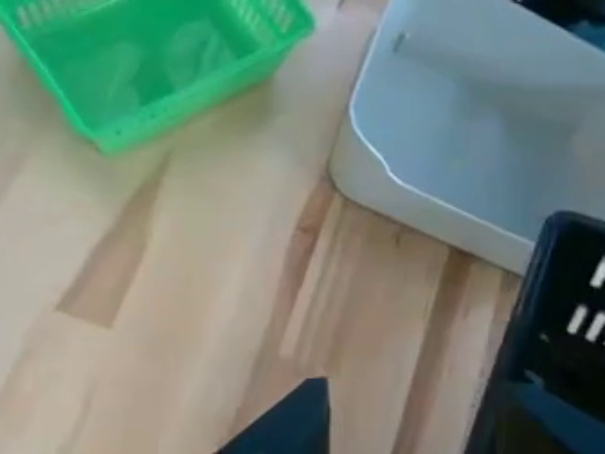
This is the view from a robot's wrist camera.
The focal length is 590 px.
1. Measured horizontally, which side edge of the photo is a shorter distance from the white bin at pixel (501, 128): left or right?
right
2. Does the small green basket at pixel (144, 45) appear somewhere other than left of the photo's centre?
no
